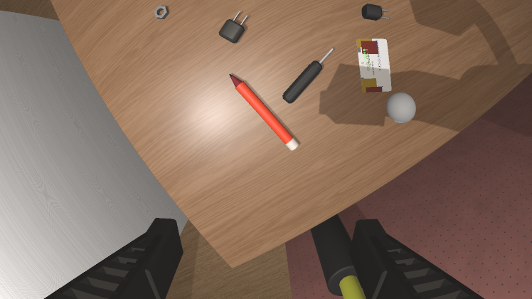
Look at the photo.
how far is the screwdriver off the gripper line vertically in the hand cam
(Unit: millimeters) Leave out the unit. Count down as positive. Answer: -54
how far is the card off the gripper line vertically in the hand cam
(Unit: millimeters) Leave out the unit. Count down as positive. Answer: -86
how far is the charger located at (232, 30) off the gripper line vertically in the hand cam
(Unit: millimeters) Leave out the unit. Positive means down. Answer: -127
